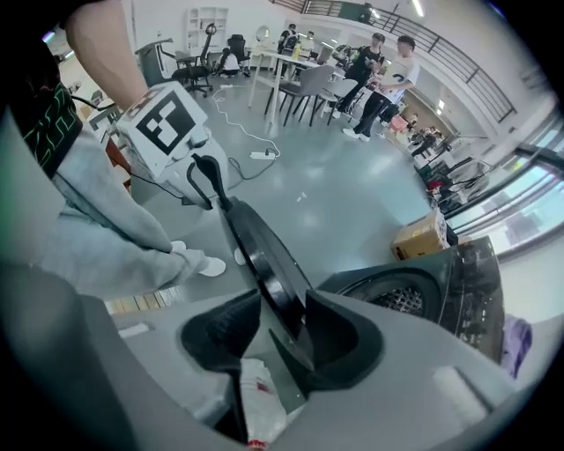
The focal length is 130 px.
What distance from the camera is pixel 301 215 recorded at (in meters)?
0.984

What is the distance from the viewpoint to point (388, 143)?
2.356 m

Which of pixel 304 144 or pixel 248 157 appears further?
pixel 304 144

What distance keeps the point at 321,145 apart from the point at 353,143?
2.481 feet

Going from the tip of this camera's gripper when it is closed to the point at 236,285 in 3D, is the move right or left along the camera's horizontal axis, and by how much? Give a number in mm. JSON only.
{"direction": "left", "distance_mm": 256}

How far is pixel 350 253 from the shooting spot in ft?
3.176

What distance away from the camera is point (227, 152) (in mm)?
1044

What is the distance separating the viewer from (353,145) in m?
1.670

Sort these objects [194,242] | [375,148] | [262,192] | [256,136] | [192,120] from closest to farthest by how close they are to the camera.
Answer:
[192,120], [194,242], [262,192], [256,136], [375,148]

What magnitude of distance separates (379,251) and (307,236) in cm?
73.8

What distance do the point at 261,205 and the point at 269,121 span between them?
48.14 inches

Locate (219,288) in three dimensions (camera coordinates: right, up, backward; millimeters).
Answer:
(-356, -362, -678)

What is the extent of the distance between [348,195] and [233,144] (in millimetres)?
1196

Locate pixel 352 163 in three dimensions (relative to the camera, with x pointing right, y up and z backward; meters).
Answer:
(0.851, 0.756, -1.446)

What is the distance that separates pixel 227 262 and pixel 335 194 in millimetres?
1034

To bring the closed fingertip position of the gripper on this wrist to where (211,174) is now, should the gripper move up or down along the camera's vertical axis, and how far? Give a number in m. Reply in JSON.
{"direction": "up", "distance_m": 0.145}

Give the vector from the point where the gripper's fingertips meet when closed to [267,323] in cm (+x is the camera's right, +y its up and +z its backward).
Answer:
(-7.8, -50.4, -54.5)

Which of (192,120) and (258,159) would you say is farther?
(258,159)

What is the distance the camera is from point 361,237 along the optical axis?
105.6 centimetres

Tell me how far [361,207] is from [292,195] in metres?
0.719

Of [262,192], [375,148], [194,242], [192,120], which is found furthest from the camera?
[375,148]

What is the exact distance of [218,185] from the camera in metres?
0.226

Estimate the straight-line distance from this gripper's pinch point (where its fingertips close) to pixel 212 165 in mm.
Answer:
211

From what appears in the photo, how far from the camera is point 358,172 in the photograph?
4.631 ft

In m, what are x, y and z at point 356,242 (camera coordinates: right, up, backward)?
(0.611, -0.147, -1.020)

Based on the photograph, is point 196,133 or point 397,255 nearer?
point 196,133

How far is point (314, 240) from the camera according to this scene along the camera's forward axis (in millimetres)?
932
